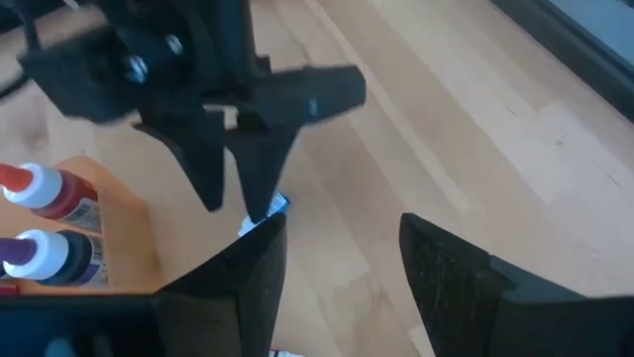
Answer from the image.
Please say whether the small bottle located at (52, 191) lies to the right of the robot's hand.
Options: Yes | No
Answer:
No
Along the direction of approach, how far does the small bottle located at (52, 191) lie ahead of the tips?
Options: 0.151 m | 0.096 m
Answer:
0.096 m
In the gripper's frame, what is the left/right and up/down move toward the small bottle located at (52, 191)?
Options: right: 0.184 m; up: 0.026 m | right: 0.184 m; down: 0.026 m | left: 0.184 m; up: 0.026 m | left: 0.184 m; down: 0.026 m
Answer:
left: 0.184 m; down: 0.026 m
